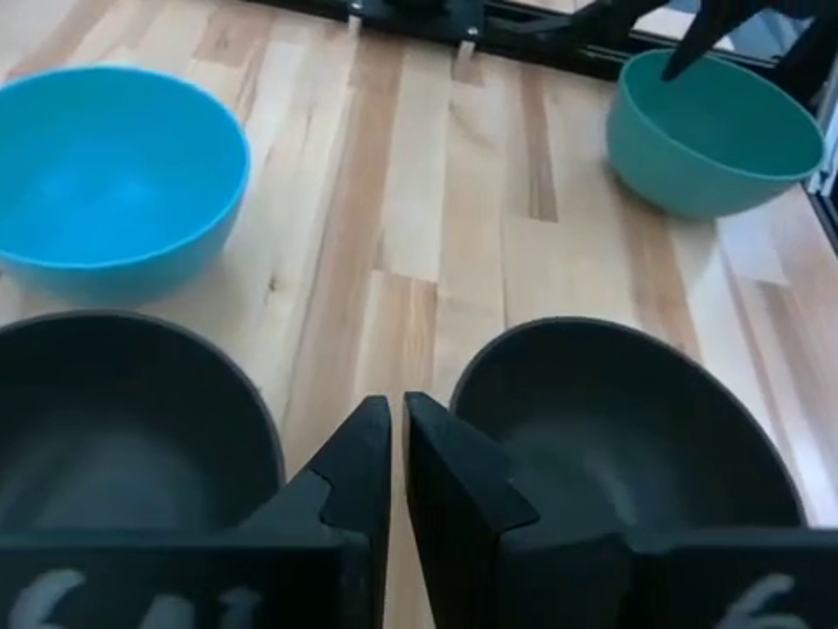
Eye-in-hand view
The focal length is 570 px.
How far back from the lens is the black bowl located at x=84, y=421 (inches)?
About 9.8 inches.

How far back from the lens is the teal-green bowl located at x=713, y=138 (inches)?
About 18.4 inches.

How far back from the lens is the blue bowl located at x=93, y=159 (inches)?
About 13.3 inches.

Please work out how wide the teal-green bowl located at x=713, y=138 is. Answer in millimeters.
About 141 millimeters.

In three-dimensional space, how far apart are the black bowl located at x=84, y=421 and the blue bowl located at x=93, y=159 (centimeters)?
About 16.9 centimeters.

